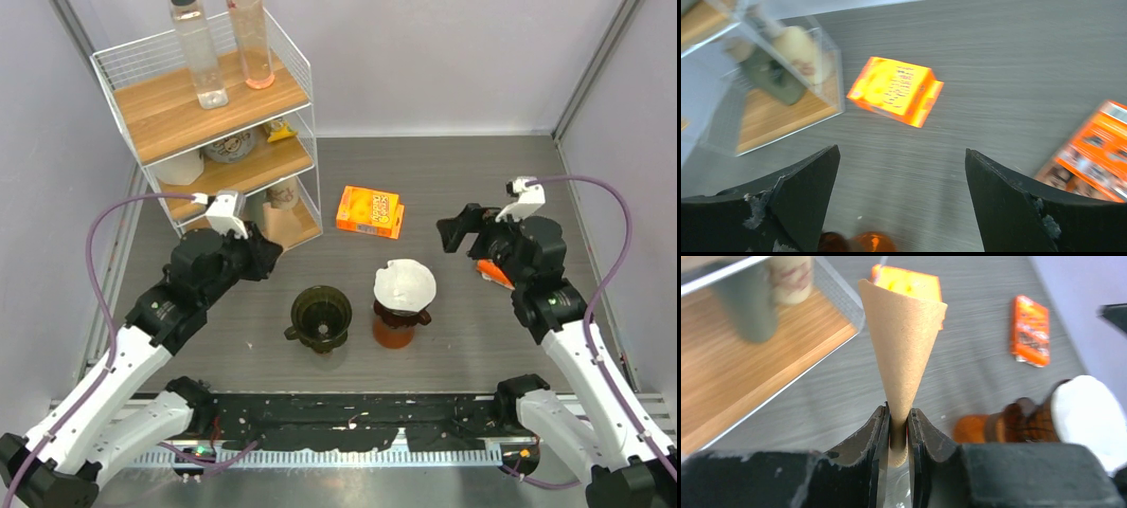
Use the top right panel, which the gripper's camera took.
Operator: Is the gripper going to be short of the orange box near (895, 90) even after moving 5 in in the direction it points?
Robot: Yes
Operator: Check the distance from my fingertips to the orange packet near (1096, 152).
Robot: 11.2 in
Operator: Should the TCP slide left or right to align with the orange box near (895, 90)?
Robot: Left
